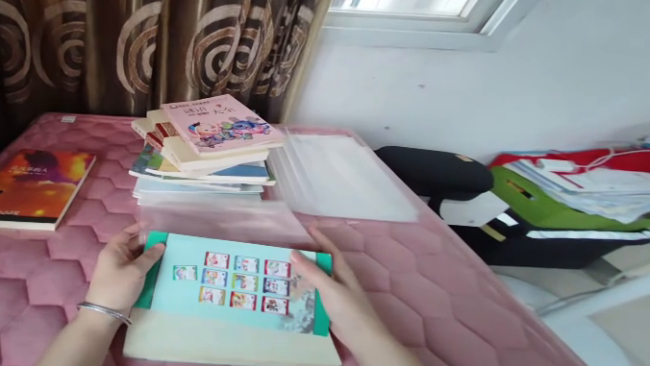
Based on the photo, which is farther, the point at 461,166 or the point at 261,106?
the point at 461,166

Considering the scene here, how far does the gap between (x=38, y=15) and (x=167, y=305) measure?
677mm

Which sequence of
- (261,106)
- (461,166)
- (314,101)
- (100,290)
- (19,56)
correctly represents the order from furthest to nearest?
(461,166) → (314,101) → (261,106) → (19,56) → (100,290)

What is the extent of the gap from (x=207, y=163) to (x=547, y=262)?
2.149 meters

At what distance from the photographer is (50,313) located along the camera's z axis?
29.0 cm

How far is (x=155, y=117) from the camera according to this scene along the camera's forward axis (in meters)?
0.482

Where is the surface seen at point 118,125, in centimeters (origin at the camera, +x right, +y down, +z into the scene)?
(-45.1, -16.4, 58.9)

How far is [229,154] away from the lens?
44.4cm

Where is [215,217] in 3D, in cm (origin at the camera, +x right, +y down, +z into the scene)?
(-15.7, 7.7, 46.7)

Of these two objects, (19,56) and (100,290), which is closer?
(100,290)

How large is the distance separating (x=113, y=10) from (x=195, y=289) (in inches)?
27.15

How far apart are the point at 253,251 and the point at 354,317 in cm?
11.5

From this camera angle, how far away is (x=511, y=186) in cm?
152.0

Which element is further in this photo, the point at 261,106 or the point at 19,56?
the point at 261,106

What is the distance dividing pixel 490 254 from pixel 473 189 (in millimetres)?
950

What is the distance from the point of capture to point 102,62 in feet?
1.729

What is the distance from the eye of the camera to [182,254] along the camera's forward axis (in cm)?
35.3

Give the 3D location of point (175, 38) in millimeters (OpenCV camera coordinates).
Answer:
(-291, -416, 552)

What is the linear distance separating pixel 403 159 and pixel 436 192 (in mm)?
146

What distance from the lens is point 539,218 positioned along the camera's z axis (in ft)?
4.965

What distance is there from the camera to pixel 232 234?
18.82 inches

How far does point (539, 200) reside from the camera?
1.501 m

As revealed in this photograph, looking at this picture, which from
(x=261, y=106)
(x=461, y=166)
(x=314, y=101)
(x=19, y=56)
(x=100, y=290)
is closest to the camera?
(x=100, y=290)
